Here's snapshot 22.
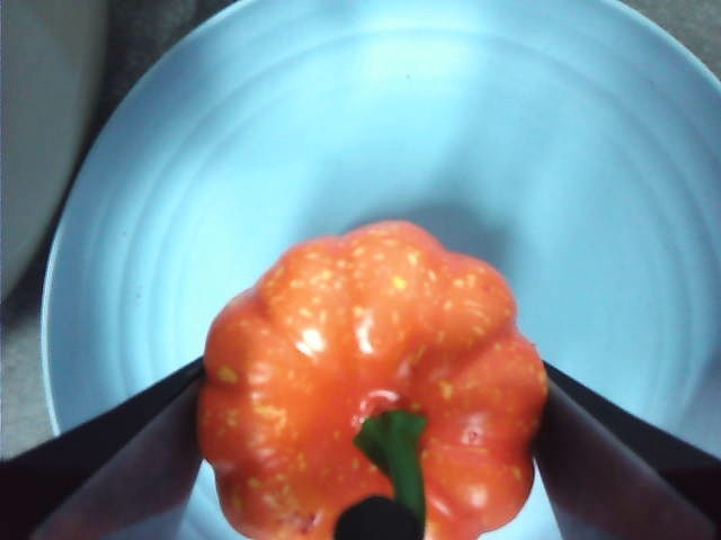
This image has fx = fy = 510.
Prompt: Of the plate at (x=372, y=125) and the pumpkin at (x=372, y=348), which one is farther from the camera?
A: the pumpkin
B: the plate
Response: B: the plate

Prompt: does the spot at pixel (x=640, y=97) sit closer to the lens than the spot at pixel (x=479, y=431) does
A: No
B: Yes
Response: A: No

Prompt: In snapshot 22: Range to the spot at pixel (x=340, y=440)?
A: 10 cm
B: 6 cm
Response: A: 10 cm

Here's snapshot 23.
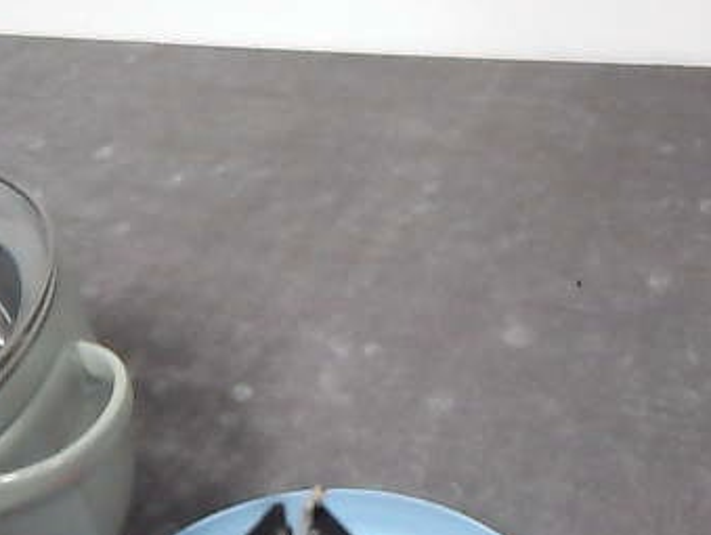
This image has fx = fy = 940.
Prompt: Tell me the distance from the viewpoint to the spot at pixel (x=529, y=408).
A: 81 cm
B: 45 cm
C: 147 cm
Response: B: 45 cm

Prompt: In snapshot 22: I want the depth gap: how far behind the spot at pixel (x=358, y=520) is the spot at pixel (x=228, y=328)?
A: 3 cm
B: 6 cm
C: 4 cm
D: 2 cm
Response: C: 4 cm

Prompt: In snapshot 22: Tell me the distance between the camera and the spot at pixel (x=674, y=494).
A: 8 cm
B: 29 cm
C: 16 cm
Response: A: 8 cm

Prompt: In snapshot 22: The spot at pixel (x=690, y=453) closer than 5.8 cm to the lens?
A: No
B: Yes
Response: A: No

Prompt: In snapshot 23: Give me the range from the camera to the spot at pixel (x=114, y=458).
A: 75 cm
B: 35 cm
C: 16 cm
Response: B: 35 cm

